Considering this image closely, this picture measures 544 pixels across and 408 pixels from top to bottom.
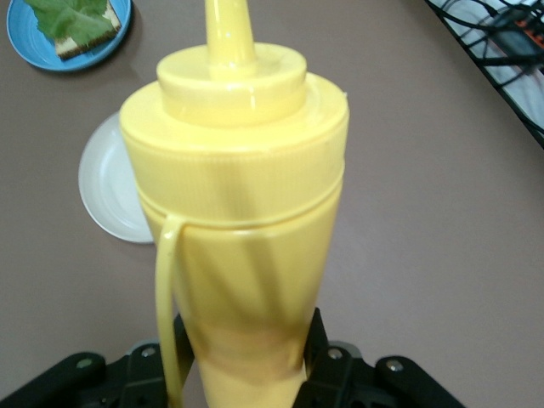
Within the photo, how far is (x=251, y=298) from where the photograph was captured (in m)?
0.093

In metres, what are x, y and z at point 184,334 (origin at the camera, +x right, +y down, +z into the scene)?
(-0.037, 0.053, 0.134)

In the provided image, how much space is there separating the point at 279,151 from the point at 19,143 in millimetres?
587

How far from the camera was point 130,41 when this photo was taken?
1.695ft

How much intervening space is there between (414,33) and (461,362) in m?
0.456

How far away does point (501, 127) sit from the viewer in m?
0.447

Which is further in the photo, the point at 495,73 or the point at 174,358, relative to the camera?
the point at 495,73

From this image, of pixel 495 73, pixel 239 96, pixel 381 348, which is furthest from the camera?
pixel 495 73

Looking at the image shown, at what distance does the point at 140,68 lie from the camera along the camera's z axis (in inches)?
19.93

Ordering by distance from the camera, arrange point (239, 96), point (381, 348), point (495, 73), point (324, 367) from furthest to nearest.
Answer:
point (495, 73) > point (381, 348) > point (324, 367) > point (239, 96)

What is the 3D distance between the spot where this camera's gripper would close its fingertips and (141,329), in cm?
33.3

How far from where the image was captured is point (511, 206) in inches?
16.79

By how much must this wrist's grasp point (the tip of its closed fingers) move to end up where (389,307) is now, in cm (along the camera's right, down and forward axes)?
(15.7, 6.9, 25.1)

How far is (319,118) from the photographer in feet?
0.248

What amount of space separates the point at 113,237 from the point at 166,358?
0.399 meters

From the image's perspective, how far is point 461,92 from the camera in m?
0.461

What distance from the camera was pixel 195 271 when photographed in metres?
0.087

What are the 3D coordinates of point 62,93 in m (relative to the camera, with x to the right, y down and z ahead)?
(-0.330, -0.175, 0.509)

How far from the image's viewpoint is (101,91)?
0.504 metres

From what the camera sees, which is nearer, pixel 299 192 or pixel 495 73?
pixel 299 192

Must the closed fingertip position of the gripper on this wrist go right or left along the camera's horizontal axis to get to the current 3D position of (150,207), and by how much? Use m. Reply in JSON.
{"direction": "left", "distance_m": 0.019}

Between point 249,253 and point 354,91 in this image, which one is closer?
point 249,253

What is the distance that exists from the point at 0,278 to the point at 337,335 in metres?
0.474

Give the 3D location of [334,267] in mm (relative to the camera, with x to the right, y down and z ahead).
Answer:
(79, 81, 429)

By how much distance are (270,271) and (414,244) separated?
15.25 inches

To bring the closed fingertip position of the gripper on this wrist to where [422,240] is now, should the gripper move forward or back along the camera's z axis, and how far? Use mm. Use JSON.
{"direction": "forward", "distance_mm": 263}

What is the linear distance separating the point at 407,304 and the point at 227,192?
40.7 centimetres
